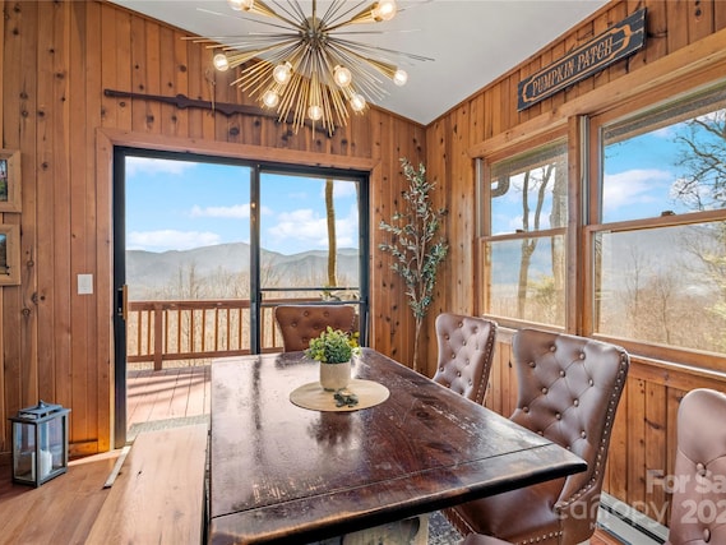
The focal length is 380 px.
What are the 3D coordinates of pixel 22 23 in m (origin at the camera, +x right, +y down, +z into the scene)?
(-2.39, -1.75, 2.69)

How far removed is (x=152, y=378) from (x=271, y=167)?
2945mm

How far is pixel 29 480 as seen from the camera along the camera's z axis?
2417 mm

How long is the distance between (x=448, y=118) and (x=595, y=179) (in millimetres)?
1668

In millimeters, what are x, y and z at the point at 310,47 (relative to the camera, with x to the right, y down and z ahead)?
(-247, -1066, 1793)

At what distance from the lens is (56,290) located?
277cm

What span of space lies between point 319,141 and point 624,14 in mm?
2349

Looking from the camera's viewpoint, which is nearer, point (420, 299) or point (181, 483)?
point (181, 483)

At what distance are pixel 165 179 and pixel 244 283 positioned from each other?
1483mm

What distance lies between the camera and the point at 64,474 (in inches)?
101

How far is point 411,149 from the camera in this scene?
12.6 ft

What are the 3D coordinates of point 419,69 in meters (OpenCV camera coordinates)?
(0.45, -1.63, 3.02)

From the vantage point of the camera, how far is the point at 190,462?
1985 millimetres

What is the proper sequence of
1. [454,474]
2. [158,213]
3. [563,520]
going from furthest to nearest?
1. [158,213]
2. [563,520]
3. [454,474]

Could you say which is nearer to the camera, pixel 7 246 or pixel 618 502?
pixel 618 502

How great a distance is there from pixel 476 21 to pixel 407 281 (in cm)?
214

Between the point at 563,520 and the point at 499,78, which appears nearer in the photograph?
the point at 563,520

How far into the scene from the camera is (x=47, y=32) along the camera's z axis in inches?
108

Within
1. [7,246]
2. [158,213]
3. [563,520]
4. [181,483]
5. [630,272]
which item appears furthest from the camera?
[158,213]

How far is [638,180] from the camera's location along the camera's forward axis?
2.06 meters

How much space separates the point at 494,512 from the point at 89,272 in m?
3.04

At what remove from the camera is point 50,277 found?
9.05 feet

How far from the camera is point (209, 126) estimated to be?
314 cm
